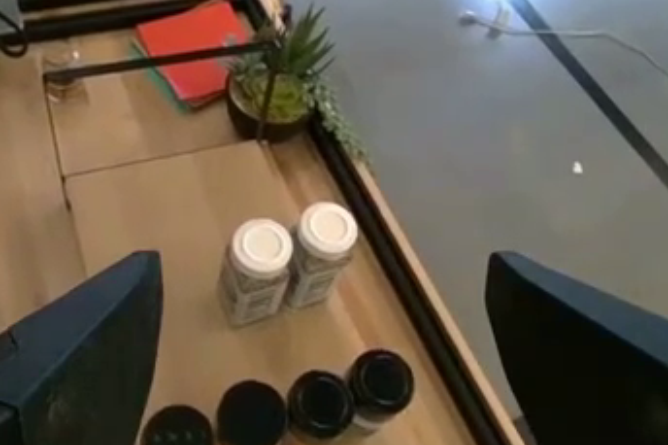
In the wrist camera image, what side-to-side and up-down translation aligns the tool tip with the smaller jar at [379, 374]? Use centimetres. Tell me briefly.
Correction is 6.4 cm right and 22.2 cm down.
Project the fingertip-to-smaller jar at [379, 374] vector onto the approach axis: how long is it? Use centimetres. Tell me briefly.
Approx. 25.3 cm.
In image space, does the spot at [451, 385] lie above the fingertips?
No.
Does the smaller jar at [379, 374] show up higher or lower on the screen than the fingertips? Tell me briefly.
The smaller jar at [379, 374] is lower in the image.
